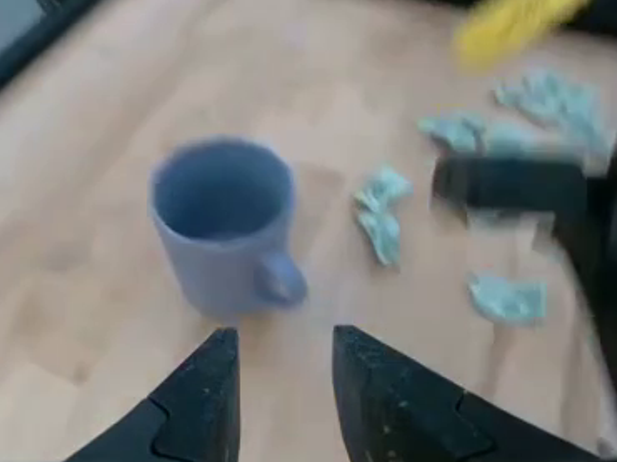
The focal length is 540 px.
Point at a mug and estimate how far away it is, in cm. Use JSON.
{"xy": [220, 195], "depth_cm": 37.2}
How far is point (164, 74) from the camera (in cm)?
54.9
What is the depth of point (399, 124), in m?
0.491
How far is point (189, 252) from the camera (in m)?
0.311
